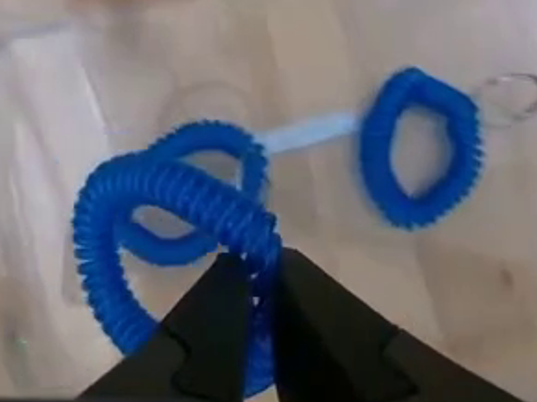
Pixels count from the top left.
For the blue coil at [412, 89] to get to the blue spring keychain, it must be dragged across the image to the left.
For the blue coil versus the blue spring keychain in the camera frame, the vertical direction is up.
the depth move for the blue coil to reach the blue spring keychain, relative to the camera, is closer
